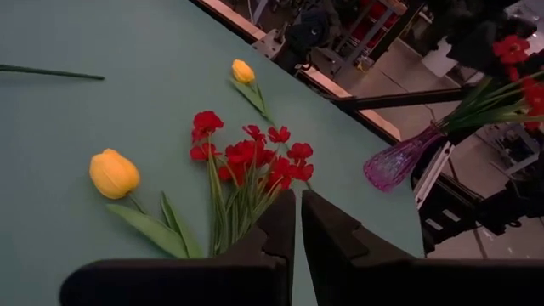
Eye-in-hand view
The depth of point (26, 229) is 0.217 meters.
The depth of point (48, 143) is 0.265 meters.
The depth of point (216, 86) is 0.459 meters.
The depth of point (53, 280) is 0.205 meters.
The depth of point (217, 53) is 0.523 meters.
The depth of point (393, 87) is 4.170 meters.
